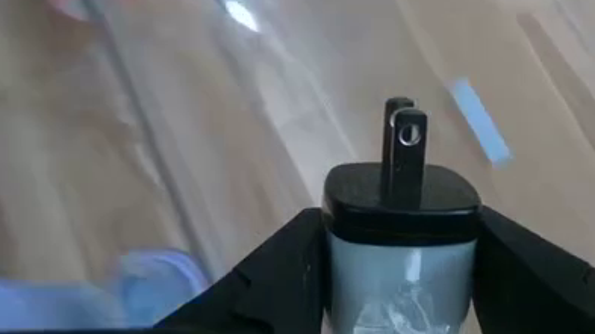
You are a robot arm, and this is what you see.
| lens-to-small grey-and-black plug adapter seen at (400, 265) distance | 8.7 cm |
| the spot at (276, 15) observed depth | 23.1 cm |
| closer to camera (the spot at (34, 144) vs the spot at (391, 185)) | the spot at (391, 185) |
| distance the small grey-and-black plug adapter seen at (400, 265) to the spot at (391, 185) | 1.5 cm |
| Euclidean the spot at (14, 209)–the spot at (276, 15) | 15.4 cm |
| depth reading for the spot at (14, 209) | 24.8 cm |
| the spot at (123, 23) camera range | 24.8 cm |
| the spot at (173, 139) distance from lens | 23.5 cm |
